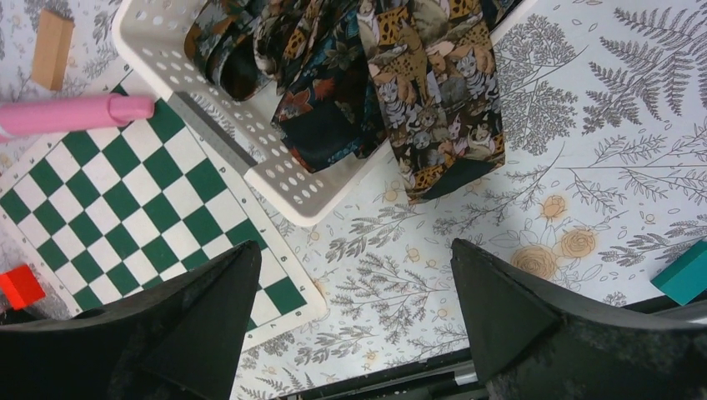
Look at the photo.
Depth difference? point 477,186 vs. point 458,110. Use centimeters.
Approximately 9cm.
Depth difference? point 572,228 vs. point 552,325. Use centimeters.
Approximately 24cm.
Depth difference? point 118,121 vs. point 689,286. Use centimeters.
Approximately 7cm.
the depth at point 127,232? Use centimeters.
Approximately 42cm.
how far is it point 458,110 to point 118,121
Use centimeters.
Approximately 33cm.
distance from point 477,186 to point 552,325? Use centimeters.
Approximately 26cm.
